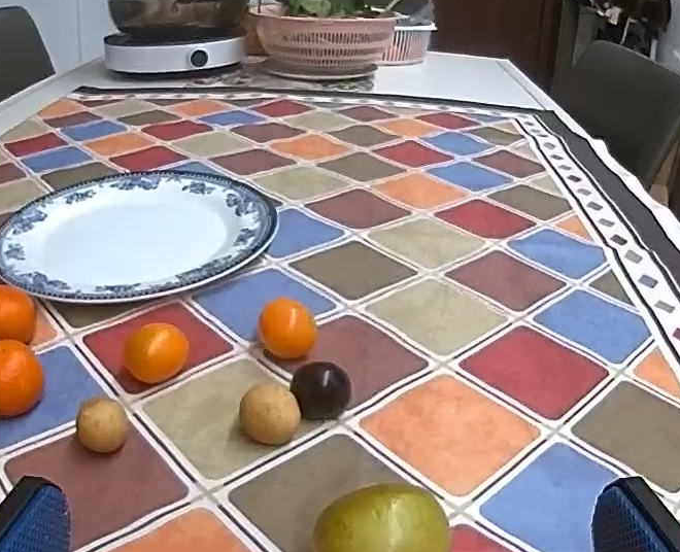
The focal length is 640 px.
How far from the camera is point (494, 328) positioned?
383 mm

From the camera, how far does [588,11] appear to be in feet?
7.06

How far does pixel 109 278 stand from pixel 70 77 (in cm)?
76.9

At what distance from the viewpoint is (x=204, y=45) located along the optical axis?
934mm

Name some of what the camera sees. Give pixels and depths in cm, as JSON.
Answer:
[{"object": "empty blue-rimmed white plate", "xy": [25, 243], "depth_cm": 43.5}]

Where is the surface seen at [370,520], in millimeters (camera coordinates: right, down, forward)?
(10, 80, 198)

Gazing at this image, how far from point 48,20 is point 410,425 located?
1984 mm

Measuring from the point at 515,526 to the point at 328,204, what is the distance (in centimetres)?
34.2

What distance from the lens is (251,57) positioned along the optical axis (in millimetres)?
1141

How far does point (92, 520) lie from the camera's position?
0.24 meters

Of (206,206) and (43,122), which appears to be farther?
(43,122)

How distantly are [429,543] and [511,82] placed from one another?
102.1 cm

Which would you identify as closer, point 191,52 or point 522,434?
point 522,434

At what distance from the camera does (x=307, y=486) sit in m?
0.27

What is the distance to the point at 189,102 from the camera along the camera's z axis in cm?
83.3

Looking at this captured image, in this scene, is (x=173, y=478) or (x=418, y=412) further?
(x=418, y=412)

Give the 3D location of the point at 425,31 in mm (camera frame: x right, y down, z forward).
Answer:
(160, -461, 1130)

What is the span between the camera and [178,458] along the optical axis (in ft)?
0.90
